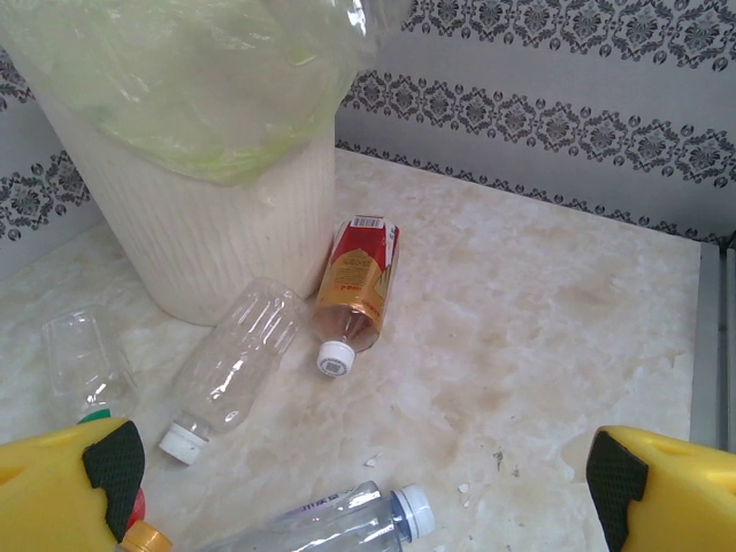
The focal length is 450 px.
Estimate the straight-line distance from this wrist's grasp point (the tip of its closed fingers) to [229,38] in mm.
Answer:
267

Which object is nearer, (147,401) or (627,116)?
(147,401)

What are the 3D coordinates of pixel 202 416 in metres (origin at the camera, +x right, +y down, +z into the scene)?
(-0.126, 0.110, 0.362)

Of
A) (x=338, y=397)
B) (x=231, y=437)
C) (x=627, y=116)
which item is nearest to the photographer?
(x=231, y=437)

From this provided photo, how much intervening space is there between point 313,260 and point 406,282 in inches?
4.39

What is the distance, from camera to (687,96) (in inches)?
20.84

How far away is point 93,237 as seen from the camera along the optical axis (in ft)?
1.918

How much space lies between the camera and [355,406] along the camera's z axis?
39.5cm

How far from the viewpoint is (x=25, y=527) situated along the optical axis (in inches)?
2.50

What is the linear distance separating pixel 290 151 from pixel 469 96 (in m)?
0.412

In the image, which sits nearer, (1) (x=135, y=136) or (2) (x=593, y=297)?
(1) (x=135, y=136)

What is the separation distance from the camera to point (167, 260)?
39.9cm

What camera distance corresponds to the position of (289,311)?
393 millimetres

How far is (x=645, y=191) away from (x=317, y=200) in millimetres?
475

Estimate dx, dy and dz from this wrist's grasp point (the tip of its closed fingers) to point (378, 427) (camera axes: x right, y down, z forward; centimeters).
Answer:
(1.5, 9.0, 28.6)

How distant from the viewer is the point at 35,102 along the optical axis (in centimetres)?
50.1

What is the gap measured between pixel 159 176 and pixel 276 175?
0.087 m

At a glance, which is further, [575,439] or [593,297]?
[593,297]

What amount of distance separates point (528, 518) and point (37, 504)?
13.30 inches

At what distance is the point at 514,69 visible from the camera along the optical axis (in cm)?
61.2

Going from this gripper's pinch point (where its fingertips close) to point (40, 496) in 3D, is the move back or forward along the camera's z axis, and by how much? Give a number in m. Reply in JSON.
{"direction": "back", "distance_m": 0.028}

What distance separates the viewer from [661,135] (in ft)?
1.860

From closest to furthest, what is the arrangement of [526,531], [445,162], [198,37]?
[198,37] → [526,531] → [445,162]

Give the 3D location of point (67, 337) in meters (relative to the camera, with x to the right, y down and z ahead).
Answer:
(-0.254, 0.050, 0.388)

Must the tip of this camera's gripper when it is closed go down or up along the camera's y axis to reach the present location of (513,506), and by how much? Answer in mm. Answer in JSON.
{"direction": "down", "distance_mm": 132}

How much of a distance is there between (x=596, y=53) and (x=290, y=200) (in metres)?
0.440

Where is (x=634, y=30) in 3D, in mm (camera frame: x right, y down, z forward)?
(318, -289, 519)
